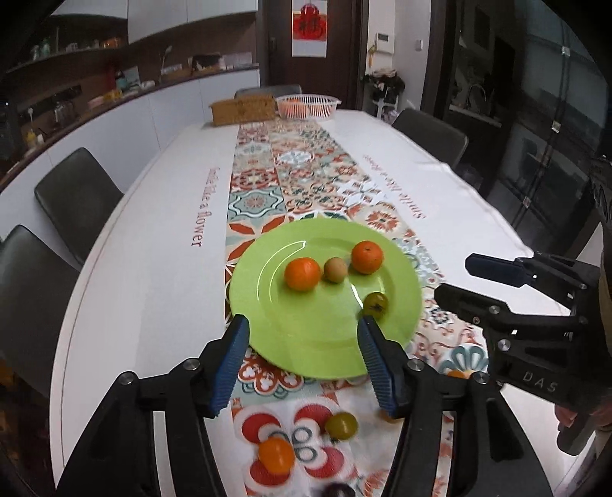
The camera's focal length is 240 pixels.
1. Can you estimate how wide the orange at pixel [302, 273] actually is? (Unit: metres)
0.039 metres.
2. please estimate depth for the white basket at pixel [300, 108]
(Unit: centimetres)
78.9 centimetres.
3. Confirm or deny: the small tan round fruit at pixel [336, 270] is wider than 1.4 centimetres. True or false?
True.
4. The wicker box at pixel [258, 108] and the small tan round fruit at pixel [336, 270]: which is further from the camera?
The wicker box.
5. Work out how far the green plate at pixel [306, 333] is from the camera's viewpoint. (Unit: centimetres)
23.4 centimetres.
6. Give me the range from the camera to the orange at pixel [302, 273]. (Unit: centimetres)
24.7 centimetres.
